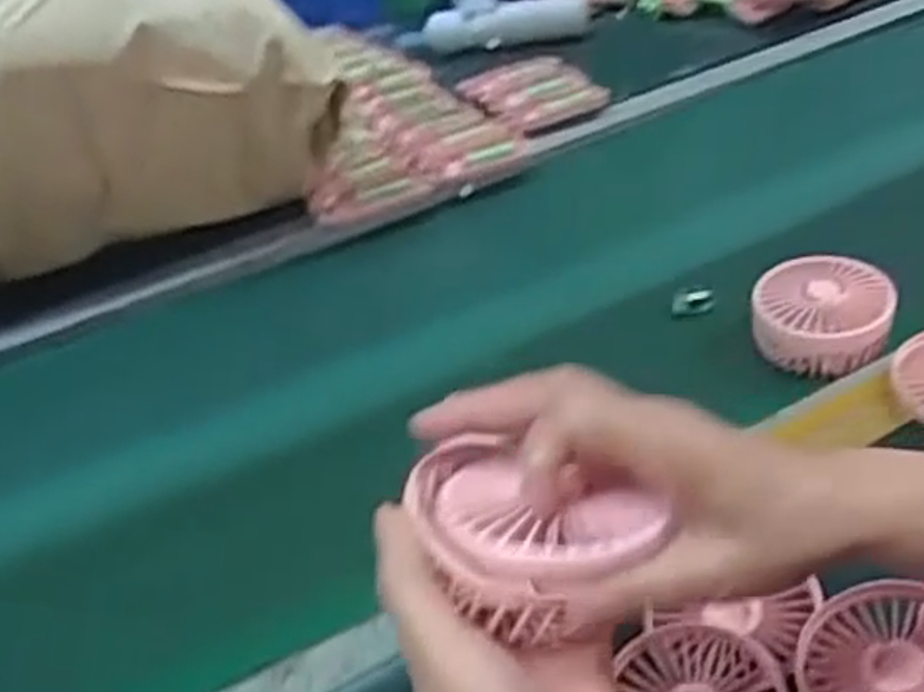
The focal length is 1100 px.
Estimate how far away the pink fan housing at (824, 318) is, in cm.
71.4
